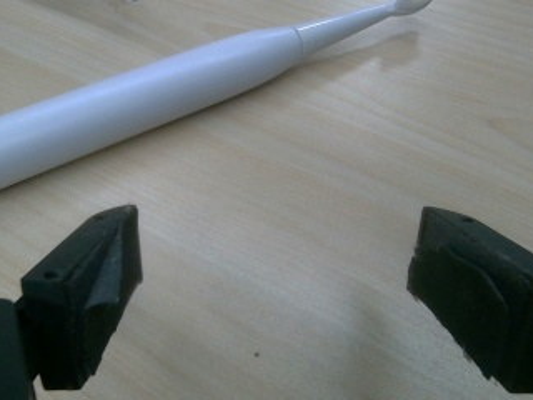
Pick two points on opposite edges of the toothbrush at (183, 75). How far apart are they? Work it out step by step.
True size ≈ 2.5 cm
Endpoints: (176, 54), (196, 110)
Size in pixels = √((196 − 176)² + (110 − 54)²) = 59 px
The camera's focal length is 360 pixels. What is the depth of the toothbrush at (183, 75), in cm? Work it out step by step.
Distance = focal length × true size / size in pixels = 360 × 2.5 / 59 = 15.3 cm
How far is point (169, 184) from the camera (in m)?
0.149
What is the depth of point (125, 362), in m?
0.116
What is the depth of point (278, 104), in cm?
16.9
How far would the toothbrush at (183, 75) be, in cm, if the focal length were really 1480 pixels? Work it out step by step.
Distance = focal length × true size / size in pixels = 1480 × 2.5 / 59 = 62.7 cm
